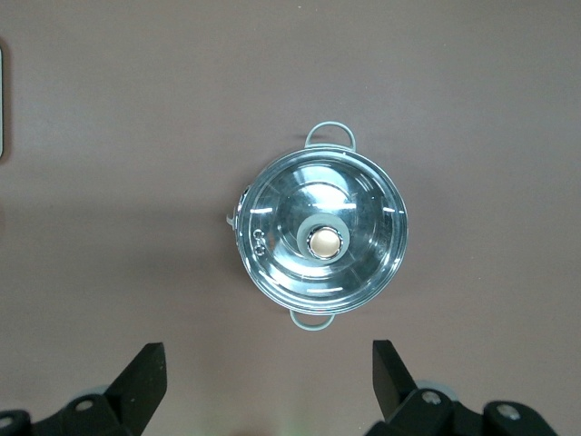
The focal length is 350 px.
Prompt: Give me the range from the camera to the spot at pixel (418, 205). Answer in a sentence.
Response: Its depth is about 61.7 cm.

Prompt: Would you say the spot at pixel (365, 164) is behind the spot at pixel (336, 71), depth-wise, from the camera's view?
Response: no

Prompt: Does the spot at pixel (128, 253) sit beyond the 49 cm mark from the camera?
Response: yes

